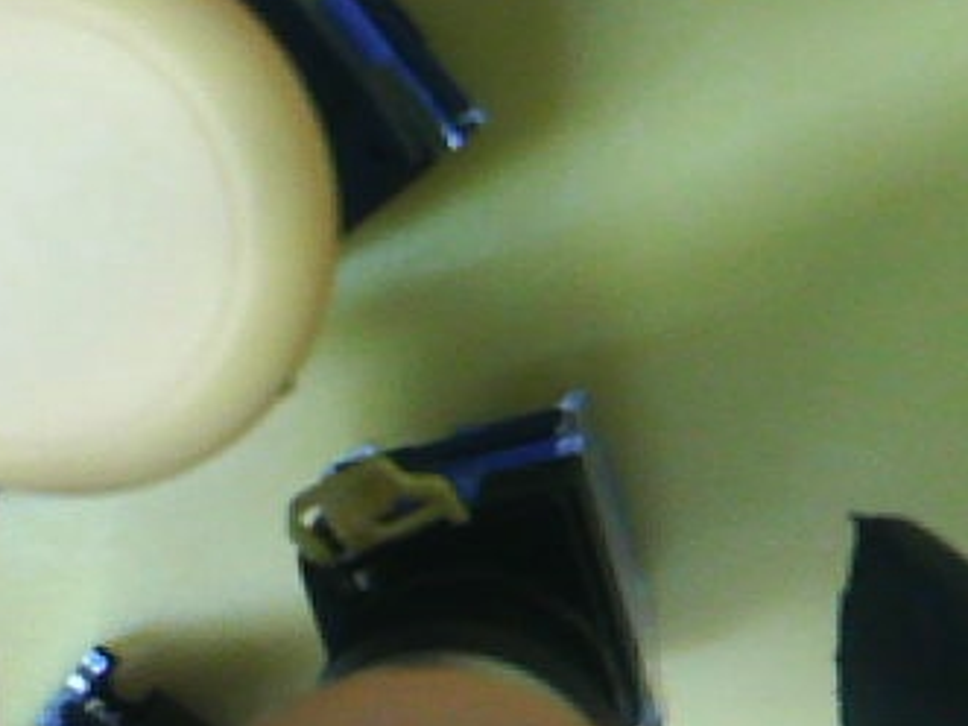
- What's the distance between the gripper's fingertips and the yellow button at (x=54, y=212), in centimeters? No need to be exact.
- 5 cm.
